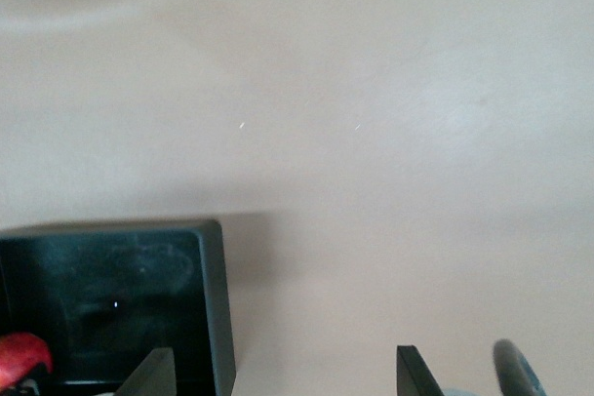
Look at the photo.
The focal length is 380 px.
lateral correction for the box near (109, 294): left
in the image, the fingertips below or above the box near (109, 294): below
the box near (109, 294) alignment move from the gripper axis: left by 0.251 m, down by 0.082 m
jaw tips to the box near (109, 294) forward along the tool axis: 0.324 m
